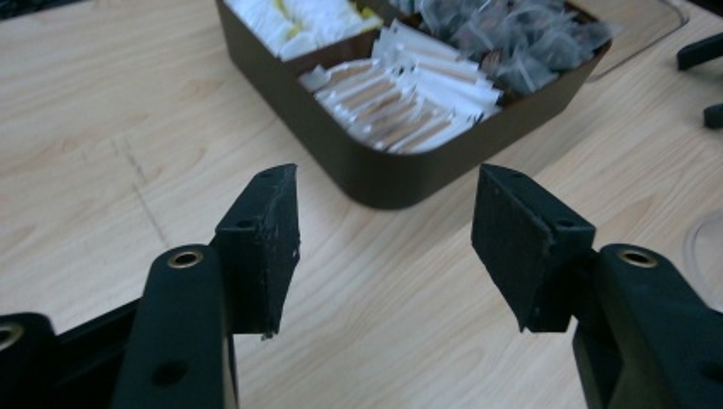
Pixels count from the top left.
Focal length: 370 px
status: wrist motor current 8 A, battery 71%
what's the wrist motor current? The wrist motor current is 8 A.
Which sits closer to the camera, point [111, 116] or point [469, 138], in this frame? point [469, 138]
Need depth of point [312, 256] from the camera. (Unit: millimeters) 239
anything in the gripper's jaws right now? No, the jaws are open and empty.
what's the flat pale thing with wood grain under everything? A light wood tabletop.
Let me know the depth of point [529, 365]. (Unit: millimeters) 213
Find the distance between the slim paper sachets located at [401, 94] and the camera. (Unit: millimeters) 252
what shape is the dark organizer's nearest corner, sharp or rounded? The nearest corner is rounded.
